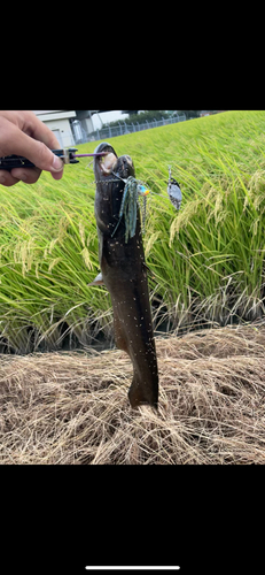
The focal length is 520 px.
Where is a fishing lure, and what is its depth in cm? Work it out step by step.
Pixel: (131, 206)
Opposite edges: (126, 243), (134, 178)
Apparent size = sqrt((134 - 126)**2 + (243 - 178)**2) = 65 px
Physical size ~ 10.0 cm
Distance = focal length * physical size / apparent size = 520 * 10.0 / 65 = 80.0 cm
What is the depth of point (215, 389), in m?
1.201
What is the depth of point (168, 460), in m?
1.058
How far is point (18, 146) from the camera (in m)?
0.876
